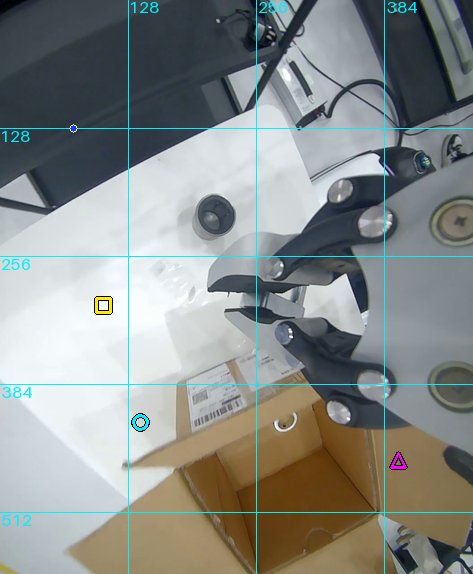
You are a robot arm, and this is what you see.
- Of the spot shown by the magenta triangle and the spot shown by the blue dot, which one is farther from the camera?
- the spot shown by the blue dot
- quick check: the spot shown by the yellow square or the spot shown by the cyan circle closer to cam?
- the spot shown by the yellow square
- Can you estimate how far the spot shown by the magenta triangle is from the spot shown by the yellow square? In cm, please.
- 47.8 centimetres
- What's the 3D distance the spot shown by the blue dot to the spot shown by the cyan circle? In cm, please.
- 60.3 centimetres
